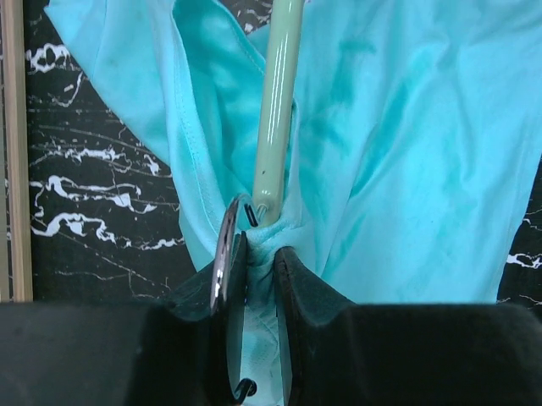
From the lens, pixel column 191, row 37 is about 243 mm away.
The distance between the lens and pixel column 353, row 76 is 277 mm.
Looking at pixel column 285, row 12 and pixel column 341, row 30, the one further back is pixel column 341, row 30.
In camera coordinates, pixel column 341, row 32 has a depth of 278 mm.
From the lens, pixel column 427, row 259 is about 302 mm away.
